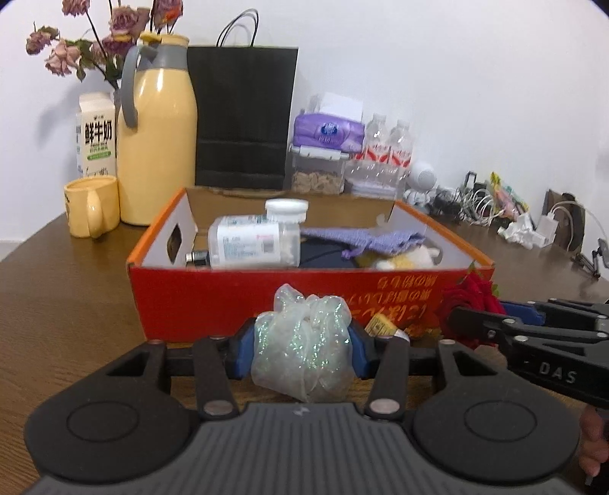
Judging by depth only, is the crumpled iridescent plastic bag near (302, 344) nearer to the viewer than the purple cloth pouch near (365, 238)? yes
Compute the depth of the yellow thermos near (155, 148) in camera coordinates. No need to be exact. about 36 cm
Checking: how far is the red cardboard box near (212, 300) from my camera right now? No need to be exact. about 19 cm
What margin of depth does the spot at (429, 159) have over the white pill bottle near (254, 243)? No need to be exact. about 45 cm
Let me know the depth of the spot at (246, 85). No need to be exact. about 46 cm
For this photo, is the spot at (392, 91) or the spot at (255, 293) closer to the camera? the spot at (255, 293)
